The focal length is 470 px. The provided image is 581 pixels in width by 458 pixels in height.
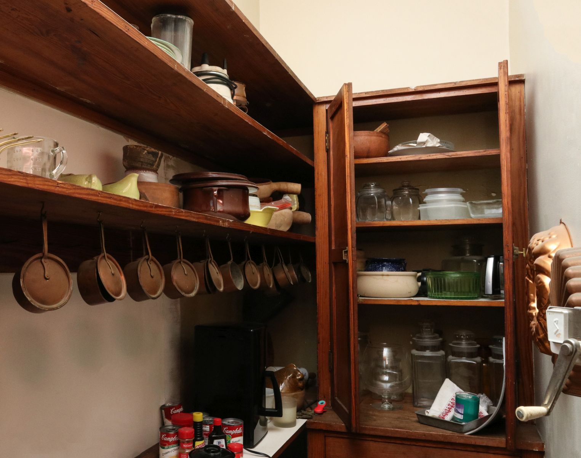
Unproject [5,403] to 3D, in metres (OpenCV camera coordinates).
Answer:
(-0.64, 0.40, 1.07)

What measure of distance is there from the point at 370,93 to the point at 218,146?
0.73 meters

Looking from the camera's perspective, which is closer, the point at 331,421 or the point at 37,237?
the point at 37,237

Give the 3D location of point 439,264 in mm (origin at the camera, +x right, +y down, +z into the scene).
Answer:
(716, 169, 2270)

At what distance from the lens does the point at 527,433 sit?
1757mm

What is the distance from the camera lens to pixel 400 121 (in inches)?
92.9

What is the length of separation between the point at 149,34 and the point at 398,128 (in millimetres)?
1303

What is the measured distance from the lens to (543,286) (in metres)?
0.94

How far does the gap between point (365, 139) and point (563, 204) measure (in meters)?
0.97

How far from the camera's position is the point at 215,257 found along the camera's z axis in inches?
79.0

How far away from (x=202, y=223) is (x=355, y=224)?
710 millimetres

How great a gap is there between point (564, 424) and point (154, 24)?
1598 millimetres

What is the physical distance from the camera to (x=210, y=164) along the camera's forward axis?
2.07m

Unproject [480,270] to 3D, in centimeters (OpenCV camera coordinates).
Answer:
(82, 18, 205)

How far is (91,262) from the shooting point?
1064 millimetres

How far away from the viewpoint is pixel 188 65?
131cm

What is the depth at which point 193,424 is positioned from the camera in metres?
1.50

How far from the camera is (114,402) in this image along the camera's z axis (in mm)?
1428

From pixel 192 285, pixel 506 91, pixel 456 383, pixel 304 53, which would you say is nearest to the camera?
pixel 192 285

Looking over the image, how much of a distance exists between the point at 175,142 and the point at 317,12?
4.31 feet

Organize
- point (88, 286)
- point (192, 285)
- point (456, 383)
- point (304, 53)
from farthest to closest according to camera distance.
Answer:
point (304, 53), point (456, 383), point (192, 285), point (88, 286)

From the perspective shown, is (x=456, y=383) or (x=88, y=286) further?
(x=456, y=383)
